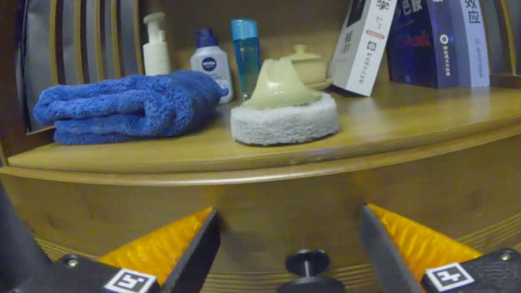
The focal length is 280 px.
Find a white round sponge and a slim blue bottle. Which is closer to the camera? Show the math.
White round sponge: pixel (304, 122), depth ≈ 16.6 cm
Slim blue bottle: pixel (244, 26), depth ≈ 39.0 cm
Compare the depths: 16.6 < 39.0
Answer: white round sponge
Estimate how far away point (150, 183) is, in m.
0.14
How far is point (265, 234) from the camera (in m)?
0.14
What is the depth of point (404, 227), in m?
0.11
